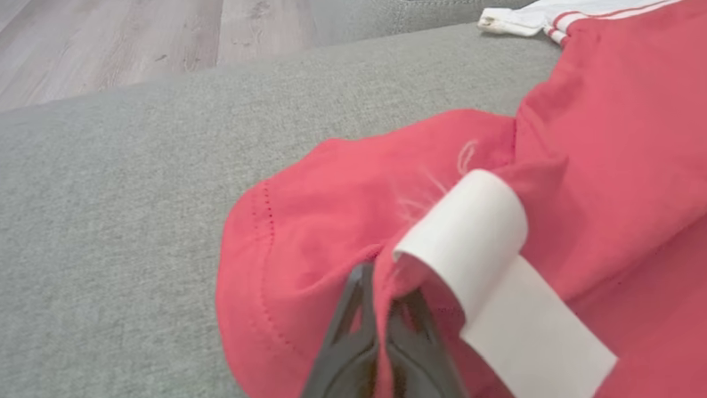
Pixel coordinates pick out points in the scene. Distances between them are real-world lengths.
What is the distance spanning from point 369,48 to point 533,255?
19.5 centimetres

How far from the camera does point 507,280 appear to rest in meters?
0.089

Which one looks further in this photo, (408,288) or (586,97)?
(586,97)

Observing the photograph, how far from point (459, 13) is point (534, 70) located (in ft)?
0.814

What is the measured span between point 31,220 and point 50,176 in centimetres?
3.1

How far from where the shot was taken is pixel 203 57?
1155 millimetres

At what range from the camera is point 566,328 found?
9.1cm

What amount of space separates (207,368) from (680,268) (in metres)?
0.138

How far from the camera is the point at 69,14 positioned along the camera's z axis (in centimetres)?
150.4

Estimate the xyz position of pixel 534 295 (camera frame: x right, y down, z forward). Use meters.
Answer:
(0.039, 0.021, 0.091)

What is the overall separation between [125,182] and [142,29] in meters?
1.349

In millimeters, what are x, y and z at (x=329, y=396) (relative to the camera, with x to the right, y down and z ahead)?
(-4, 31, 65)

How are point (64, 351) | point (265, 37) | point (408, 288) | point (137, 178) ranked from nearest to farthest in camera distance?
point (408, 288) < point (64, 351) < point (137, 178) < point (265, 37)

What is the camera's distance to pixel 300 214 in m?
0.132

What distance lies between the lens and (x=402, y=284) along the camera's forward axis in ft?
0.292

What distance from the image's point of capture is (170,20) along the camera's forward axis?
1374mm

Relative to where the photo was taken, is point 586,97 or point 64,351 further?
point 586,97

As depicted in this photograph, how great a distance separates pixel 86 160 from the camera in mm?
208

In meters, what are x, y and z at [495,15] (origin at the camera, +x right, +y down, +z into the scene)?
(0.085, -0.110, 0.267)

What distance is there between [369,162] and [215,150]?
9.1cm

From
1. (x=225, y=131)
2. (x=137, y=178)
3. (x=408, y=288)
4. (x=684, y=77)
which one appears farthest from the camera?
(x=225, y=131)

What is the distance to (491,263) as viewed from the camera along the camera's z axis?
0.272 feet
